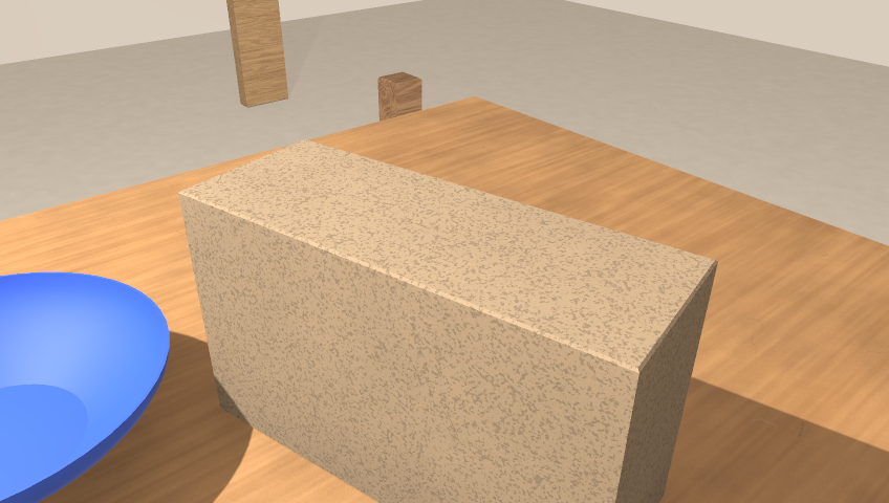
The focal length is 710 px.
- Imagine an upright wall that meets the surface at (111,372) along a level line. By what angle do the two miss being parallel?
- 57 degrees.
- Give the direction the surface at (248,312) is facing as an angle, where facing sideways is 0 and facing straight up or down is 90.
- 0 degrees.
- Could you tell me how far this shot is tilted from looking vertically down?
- 60 degrees.
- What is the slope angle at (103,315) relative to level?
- 47 degrees.
